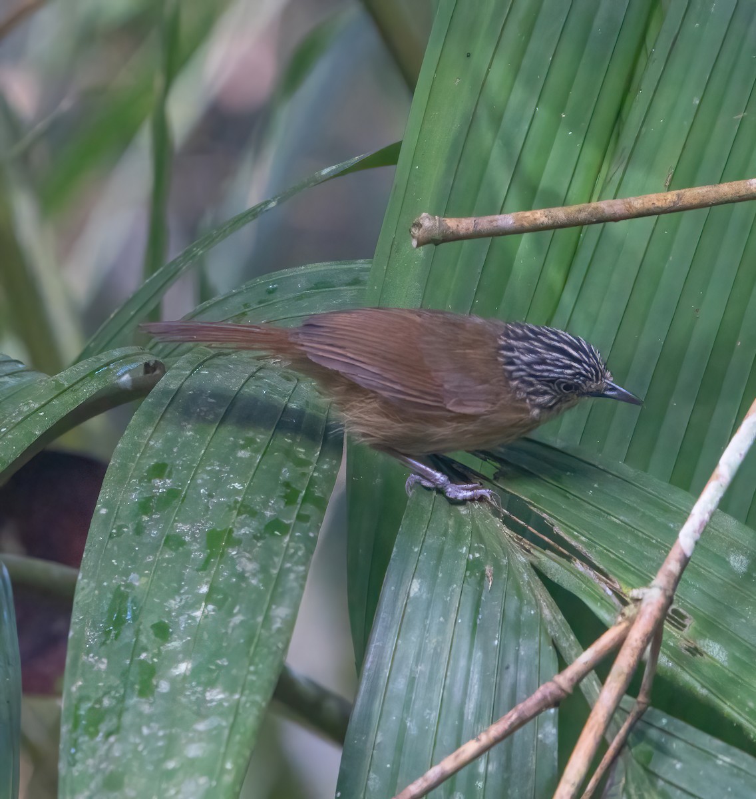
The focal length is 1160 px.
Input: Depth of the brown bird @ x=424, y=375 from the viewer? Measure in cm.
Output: 32.5 cm
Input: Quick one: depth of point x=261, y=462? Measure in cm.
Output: 26.5 cm
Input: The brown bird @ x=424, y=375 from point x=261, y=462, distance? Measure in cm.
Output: 7.5 cm
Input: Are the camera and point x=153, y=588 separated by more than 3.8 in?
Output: yes
